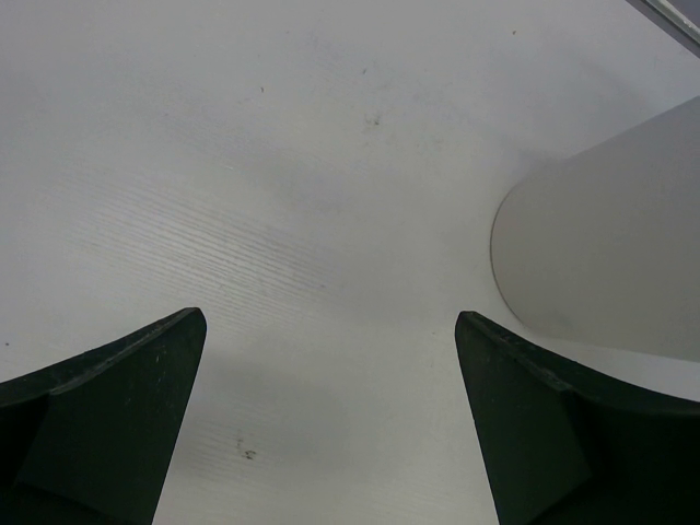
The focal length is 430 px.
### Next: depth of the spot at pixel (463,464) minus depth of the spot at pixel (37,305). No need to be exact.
About 86 millimetres.

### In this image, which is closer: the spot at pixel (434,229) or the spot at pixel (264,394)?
The spot at pixel (264,394) is closer.

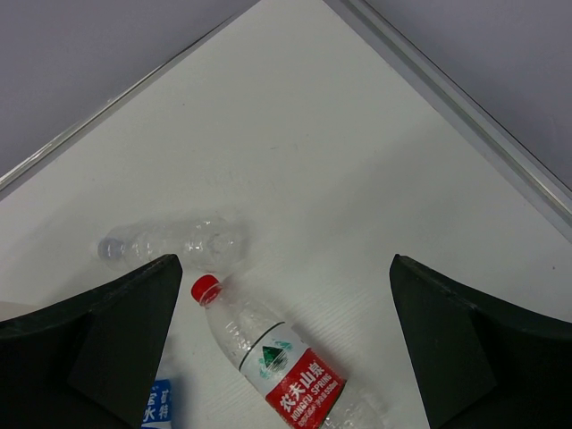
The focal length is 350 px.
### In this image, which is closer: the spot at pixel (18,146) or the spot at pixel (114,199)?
The spot at pixel (114,199) is closer.

